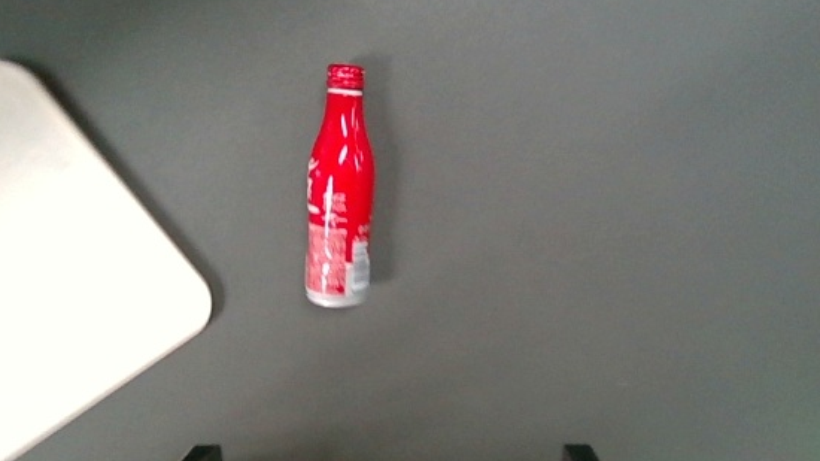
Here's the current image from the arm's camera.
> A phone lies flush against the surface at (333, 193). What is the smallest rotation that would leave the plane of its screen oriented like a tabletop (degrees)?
3
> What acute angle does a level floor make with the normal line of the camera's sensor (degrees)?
77
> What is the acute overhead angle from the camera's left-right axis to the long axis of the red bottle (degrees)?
87
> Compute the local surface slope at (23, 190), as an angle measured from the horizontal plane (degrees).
0
